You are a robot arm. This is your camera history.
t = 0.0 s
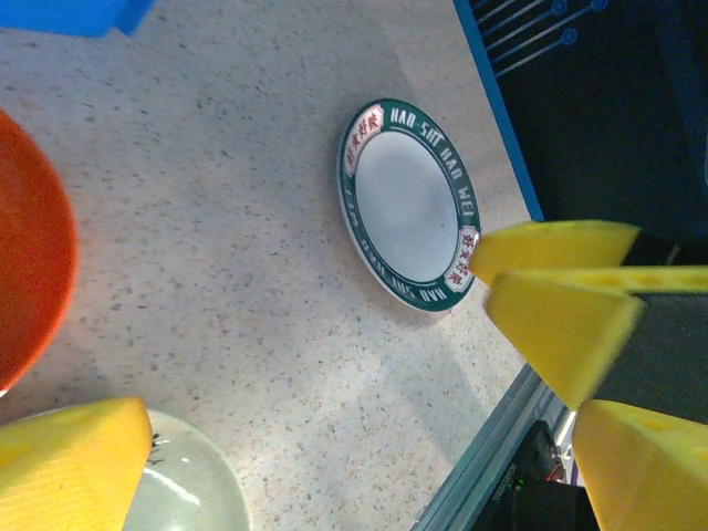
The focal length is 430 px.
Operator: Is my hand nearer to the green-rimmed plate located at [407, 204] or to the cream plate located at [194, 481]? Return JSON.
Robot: {"result": "cream plate"}
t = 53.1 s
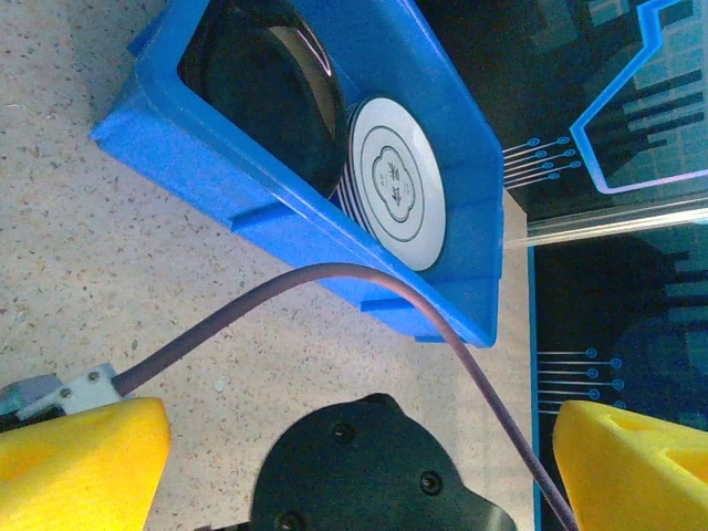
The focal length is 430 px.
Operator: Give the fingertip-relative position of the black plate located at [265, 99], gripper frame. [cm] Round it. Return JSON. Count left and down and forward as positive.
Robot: {"left_cm": 7, "down_cm": -4, "forward_cm": 25}
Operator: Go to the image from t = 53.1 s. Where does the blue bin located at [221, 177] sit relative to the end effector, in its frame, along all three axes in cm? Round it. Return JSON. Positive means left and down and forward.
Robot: {"left_cm": 8, "down_cm": -1, "forward_cm": 16}
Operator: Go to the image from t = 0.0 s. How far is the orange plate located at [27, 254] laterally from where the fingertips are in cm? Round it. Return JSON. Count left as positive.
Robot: {"left_cm": 14}
